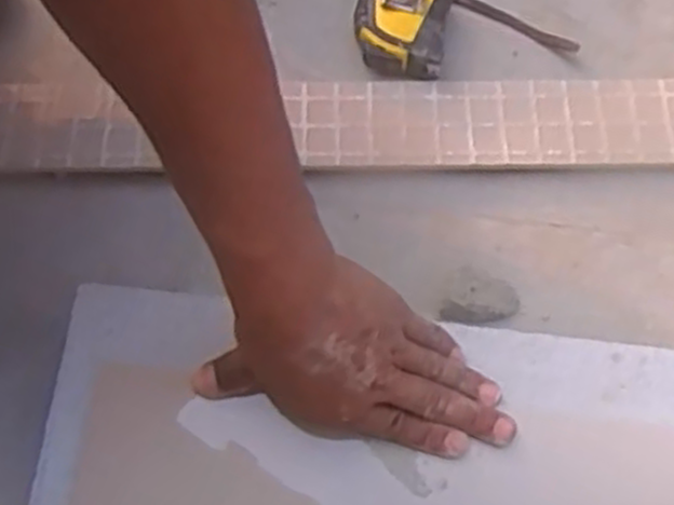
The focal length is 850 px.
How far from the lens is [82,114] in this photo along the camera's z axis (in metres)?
0.64

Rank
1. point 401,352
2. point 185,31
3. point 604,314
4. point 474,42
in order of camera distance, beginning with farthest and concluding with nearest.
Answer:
point 474,42, point 604,314, point 401,352, point 185,31

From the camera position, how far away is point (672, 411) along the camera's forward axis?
0.50 metres

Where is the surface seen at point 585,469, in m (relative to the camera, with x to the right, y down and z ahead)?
(0.142, 0.124, 0.485)

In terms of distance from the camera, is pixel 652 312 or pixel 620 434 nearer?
pixel 620 434

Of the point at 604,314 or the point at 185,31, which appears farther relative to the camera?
the point at 604,314

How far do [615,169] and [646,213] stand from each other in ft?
0.12

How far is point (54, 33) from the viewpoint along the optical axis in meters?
0.69

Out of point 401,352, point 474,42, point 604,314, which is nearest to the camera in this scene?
point 401,352

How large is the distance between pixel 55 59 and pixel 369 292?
1.210ft

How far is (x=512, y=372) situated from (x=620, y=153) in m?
0.21

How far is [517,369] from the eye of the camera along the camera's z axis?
20.15 inches

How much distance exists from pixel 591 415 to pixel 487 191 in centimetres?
18.9

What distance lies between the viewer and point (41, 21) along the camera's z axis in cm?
69.0

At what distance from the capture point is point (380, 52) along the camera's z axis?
63.9cm

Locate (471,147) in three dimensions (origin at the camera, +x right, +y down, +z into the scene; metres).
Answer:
(0.098, -0.077, 0.626)

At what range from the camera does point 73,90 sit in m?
0.65

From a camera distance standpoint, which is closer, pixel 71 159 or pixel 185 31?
pixel 185 31

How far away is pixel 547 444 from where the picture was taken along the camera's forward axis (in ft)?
1.62

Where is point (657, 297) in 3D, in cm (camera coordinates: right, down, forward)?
(22.3, 3.1, 59.5)

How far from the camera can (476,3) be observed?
675mm

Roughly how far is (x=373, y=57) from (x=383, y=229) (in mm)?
139
